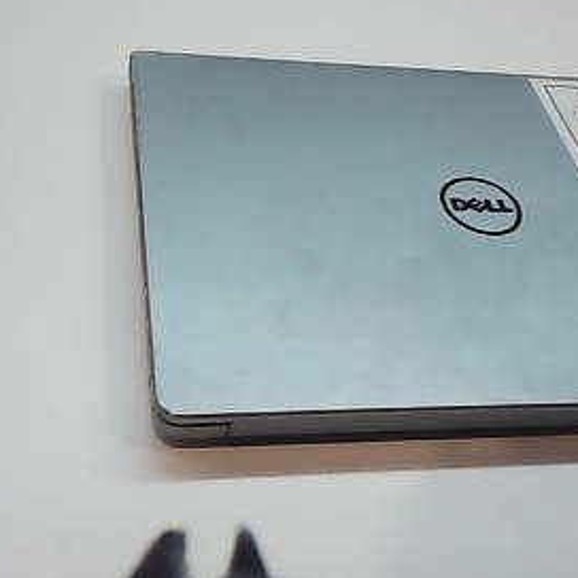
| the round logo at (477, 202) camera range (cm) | 46.9 |
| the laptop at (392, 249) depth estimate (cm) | 43.3 |
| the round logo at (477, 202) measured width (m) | 0.040 |
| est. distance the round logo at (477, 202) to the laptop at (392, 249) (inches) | 2.4 |
